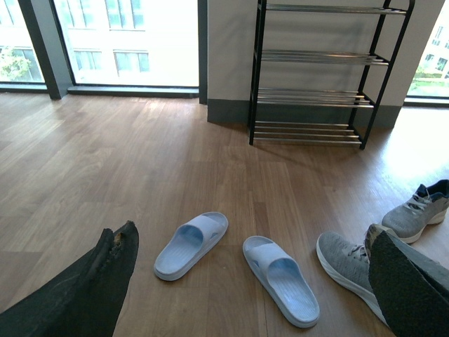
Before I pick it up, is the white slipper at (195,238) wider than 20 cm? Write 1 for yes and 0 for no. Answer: 0
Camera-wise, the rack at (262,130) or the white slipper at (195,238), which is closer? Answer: The white slipper.
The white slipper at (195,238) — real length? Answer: 23.8 cm.
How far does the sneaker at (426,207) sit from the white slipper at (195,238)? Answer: 63.2 cm.
